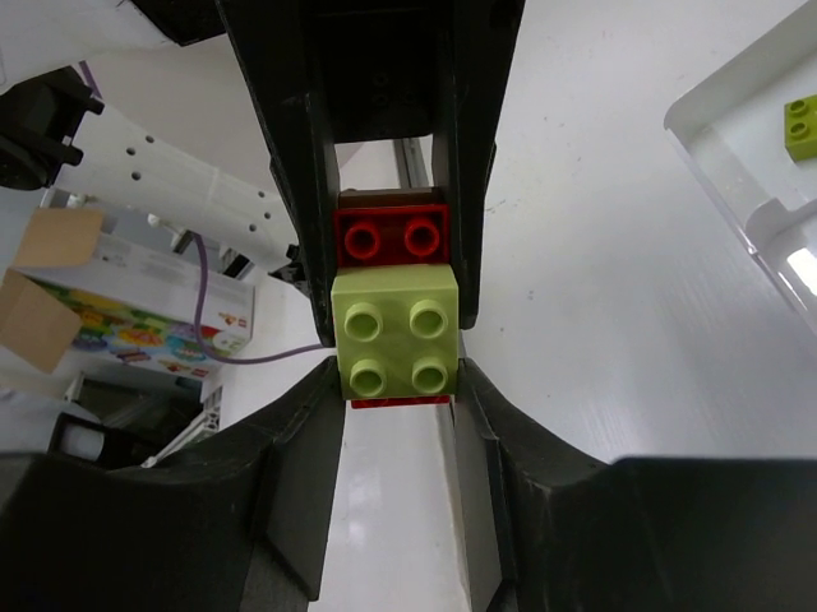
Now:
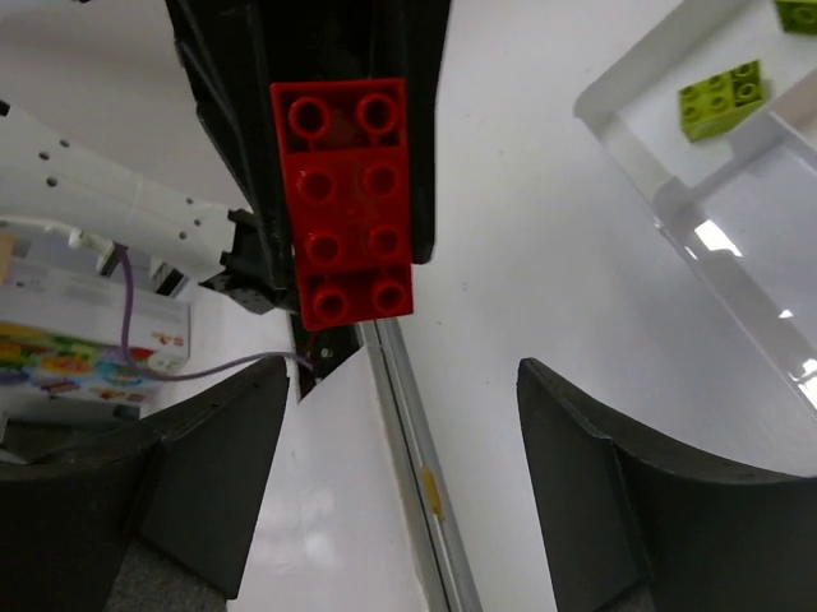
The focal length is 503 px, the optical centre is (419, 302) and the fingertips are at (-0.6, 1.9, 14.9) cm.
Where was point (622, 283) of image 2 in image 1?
[704, 307]
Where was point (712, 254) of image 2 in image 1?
[804, 284]
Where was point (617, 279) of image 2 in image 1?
[699, 303]
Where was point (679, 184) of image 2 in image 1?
[778, 206]
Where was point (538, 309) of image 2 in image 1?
[607, 324]
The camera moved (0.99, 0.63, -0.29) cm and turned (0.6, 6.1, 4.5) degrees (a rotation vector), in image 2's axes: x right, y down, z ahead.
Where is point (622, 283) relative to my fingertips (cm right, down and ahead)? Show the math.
In image 1: (704, 307)
Lens distortion: small, but the point shifts too little to triangulate reliably
Estimated depth ≈ 34.5 cm
Right of the camera = (x − centre x) × depth / focal length = (622 − 419) × 34.5 / 503 = 13.9 cm
Down from the camera = (y − centre y) × depth / focal length = (283 − 302) × 34.5 / 503 = -1.3 cm
Offset = (right, down, depth) − fingertips = (13.9, -1.3, 34.5) − (-0.6, 1.9, 14.9) = (14.5, -3.2, 19.6) cm
Would closing now pinch that exact spot? no
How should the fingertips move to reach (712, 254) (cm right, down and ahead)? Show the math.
In image 1: (804, 284)
Lens distortion: too large to triangulate
Estimated depth ≈ 30.6 cm
Right of the camera ≈ 18.1 cm
Down from the camera ≈ -3.0 cm
Offset = (right, down, depth) − fingertips = (18.1, -3.0, 30.6) − (-0.6, 1.9, 14.9) = (18.7, -4.9, 15.7) cm
Would closing now pinch that exact spot? no
